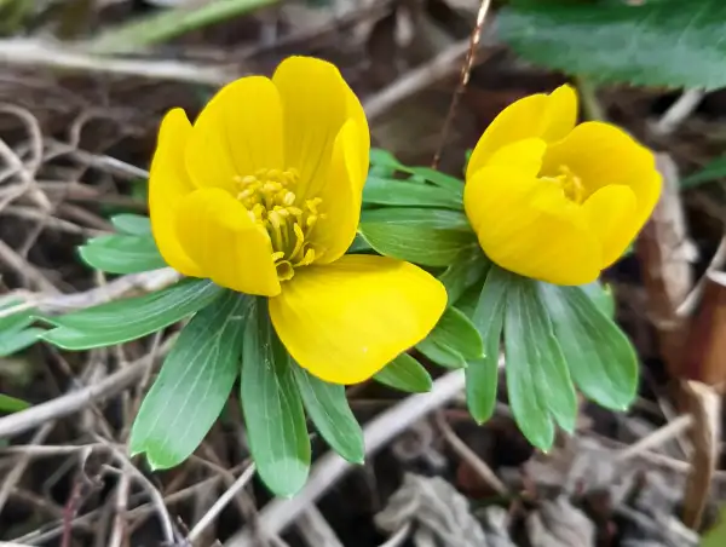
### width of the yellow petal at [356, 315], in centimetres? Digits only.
1.1

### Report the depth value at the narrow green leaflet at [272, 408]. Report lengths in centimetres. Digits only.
13.0

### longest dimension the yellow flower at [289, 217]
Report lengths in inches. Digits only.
1.2

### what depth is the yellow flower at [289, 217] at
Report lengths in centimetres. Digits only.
13.6

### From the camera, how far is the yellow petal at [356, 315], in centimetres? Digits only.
12.6

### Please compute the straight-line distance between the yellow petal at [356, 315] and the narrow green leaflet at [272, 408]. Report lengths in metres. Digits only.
0.013

